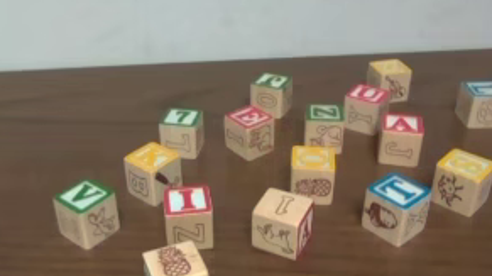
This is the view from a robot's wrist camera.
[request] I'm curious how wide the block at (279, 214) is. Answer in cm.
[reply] approximately 3.9 cm
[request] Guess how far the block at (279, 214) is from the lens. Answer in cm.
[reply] approximately 33.6 cm
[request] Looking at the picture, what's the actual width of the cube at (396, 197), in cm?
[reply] approximately 4.0 cm
